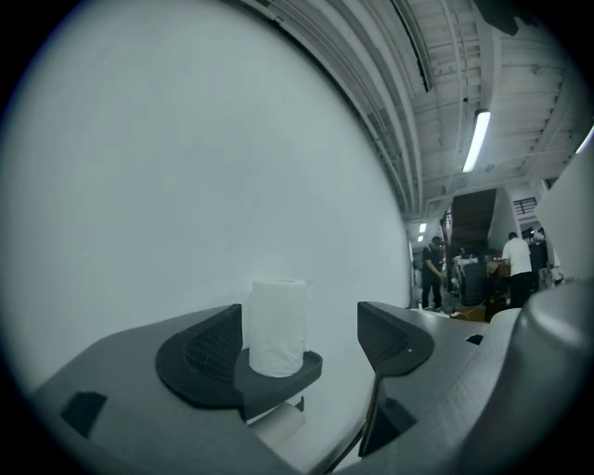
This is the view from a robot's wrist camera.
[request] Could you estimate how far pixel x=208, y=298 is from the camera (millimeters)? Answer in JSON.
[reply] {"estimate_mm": 139}
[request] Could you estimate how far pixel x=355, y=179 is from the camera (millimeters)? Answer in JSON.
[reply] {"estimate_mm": 589}
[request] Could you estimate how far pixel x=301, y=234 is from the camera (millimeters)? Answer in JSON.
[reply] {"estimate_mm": 271}
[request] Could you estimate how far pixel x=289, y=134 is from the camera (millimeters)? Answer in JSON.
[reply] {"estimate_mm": 289}
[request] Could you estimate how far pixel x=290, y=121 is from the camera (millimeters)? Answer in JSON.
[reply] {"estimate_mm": 303}
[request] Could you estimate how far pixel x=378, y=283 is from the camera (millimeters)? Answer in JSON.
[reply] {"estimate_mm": 653}
